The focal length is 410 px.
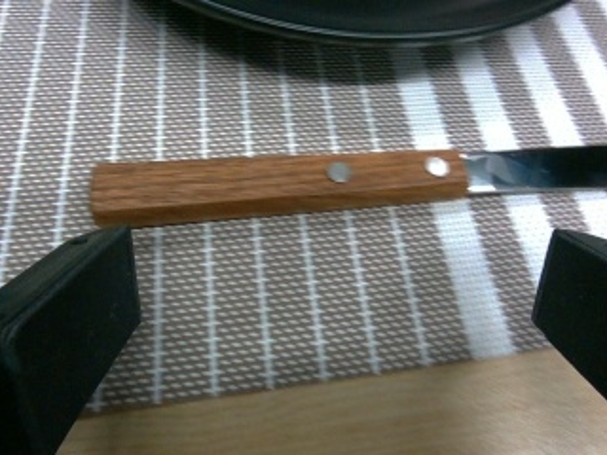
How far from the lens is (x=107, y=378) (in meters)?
0.094

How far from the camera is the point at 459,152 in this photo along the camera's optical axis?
0.378ft

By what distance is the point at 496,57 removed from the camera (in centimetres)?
14.5

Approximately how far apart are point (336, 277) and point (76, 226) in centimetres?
7.0

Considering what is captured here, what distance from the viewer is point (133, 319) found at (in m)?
0.084

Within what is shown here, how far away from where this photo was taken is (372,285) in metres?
0.108

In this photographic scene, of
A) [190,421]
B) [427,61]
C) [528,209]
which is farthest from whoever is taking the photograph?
[427,61]

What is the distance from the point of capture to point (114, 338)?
76 mm

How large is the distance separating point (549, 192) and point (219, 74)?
0.108 metres

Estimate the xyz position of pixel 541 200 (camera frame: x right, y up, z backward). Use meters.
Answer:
(0.071, 0.008, -0.123)

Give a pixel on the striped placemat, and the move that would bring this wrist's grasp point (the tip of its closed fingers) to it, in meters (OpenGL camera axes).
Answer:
(258,285), offset (-0.019, -0.007, 0.008)

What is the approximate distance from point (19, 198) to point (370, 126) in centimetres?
10.2

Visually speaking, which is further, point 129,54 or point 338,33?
point 129,54

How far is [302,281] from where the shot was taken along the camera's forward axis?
0.107 metres

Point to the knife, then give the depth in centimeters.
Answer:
(370, 181), 10.8 centimeters

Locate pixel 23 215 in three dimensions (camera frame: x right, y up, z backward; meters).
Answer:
(-0.074, 0.003, -0.108)

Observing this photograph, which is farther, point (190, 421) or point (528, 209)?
point (528, 209)

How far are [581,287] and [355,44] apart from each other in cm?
7.8

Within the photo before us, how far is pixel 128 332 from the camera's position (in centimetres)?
8.0
